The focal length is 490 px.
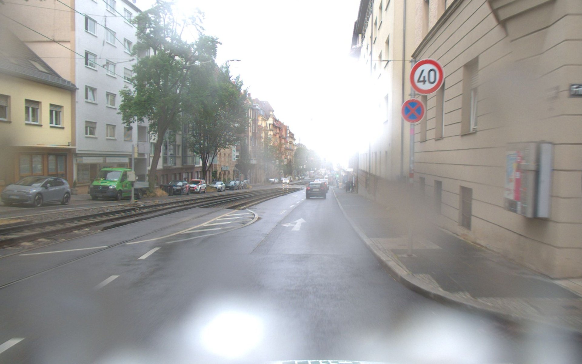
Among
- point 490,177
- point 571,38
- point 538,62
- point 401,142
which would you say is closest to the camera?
point 571,38

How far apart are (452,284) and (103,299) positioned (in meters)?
4.46

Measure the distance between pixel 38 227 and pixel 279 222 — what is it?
7.61m

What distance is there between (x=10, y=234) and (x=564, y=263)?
1389 cm

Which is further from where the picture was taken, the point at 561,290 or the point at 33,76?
the point at 33,76

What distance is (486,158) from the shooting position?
1004cm

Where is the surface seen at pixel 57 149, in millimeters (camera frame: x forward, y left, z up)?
(35524, 17320, 2036)

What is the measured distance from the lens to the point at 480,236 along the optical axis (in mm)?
10259

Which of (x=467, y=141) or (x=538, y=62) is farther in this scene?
(x=467, y=141)

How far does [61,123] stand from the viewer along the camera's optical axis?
36.5 m

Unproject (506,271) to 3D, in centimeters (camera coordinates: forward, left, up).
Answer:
(709, -306, -127)

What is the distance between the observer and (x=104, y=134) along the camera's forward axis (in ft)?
138

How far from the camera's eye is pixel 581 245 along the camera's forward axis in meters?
6.65

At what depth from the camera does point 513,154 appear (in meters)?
7.60

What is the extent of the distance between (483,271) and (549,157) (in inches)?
70.7

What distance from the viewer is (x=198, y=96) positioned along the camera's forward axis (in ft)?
135

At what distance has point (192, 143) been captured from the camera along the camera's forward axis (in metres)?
59.0

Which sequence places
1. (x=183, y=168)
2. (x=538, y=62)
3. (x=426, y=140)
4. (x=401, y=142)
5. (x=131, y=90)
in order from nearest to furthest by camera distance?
(x=538, y=62), (x=426, y=140), (x=401, y=142), (x=131, y=90), (x=183, y=168)

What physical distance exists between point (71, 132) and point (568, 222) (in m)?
37.5

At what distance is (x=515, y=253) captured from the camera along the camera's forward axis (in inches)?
326

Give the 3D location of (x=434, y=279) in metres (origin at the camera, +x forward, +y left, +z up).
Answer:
(6.61, -1.88, -1.30)

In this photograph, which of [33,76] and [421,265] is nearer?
[421,265]

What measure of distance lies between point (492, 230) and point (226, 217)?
11.1 metres
